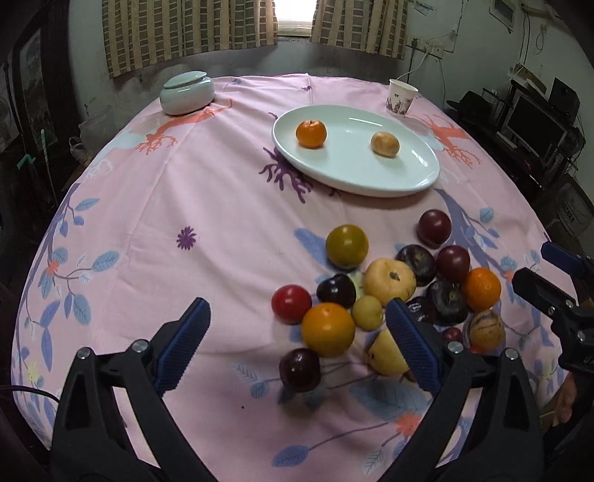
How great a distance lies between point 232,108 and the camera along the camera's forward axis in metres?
0.431

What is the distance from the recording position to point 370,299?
0.544 feet

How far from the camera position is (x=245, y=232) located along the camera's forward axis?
0.227 m

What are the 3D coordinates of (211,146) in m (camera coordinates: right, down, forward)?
(-0.136, -0.142, 0.328)

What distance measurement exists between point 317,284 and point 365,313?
5.1cm

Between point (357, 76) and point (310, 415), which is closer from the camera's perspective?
point (310, 415)

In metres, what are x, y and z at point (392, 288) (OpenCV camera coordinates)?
(0.077, 0.042, 0.168)

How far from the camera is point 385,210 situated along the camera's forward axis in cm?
25.7

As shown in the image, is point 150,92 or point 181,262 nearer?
point 181,262

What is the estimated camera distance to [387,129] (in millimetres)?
368

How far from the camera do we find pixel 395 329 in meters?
0.098

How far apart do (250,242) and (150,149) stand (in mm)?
293

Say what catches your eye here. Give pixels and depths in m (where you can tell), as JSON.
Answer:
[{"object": "small orange", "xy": [311, 134], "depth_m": 0.300}, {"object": "white plate", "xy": [356, 182]}]

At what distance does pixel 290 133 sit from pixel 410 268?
0.260m

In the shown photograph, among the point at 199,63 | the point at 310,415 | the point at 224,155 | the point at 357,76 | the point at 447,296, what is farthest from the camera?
the point at 357,76

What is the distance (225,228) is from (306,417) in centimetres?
19.0

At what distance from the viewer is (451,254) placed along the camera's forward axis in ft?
0.610

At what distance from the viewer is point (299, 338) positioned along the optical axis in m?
0.165
